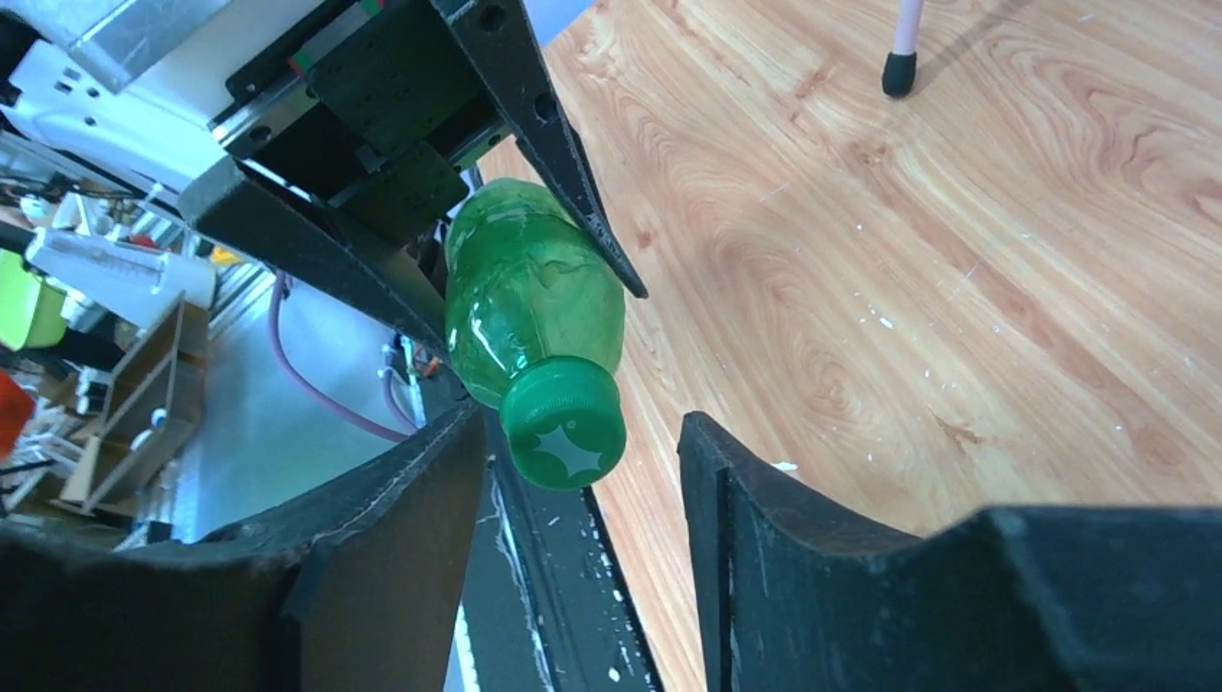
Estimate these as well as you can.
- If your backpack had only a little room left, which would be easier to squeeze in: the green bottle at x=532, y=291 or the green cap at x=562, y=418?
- the green cap
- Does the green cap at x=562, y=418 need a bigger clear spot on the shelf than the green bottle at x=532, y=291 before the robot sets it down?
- no
